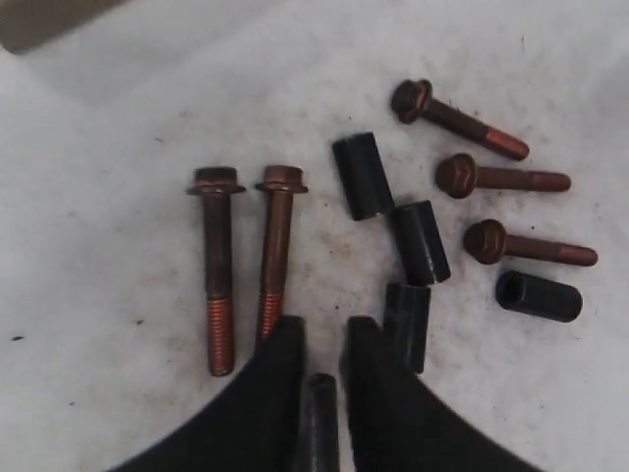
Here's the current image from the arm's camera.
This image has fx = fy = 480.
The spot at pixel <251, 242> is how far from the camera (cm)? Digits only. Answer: 18.5
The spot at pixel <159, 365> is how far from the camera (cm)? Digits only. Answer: 16.9
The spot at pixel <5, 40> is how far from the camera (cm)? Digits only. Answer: 15.3
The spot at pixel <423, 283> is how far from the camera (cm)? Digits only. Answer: 19.5
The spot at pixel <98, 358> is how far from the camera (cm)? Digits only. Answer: 16.3
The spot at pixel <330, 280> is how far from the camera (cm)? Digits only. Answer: 19.5
